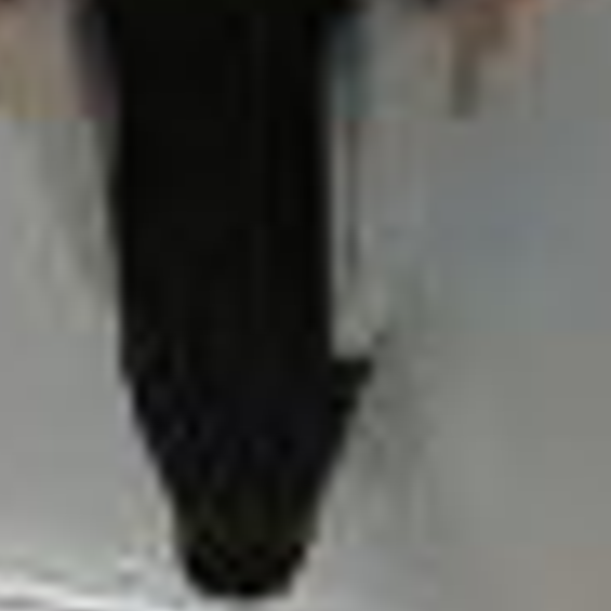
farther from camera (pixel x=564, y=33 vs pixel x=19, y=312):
pixel x=19, y=312
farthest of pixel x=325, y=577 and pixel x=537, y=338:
pixel x=325, y=577
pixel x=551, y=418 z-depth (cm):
26.1
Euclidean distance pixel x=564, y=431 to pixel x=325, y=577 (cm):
6.5
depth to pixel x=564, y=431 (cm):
26.3
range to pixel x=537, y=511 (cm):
27.6
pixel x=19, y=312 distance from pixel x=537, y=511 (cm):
10.7
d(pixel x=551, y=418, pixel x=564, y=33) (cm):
8.1
